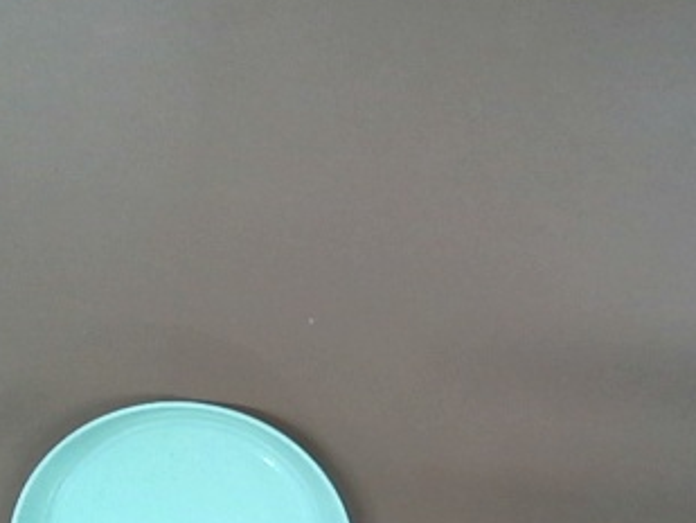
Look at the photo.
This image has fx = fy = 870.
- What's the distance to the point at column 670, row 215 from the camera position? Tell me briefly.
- I'd estimate 0.480 m.
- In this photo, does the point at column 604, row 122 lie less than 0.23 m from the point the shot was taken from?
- No.
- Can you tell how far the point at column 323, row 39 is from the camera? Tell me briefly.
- Approximately 0.472 m.
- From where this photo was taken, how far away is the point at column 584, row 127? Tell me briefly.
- Estimated at 0.475 m.
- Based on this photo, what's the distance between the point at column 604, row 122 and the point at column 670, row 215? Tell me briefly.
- Approximately 0.063 m.
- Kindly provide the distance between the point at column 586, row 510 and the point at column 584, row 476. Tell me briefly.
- Just about 0.022 m.
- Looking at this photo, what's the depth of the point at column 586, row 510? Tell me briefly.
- The camera is 0.504 m from the point at column 586, row 510.
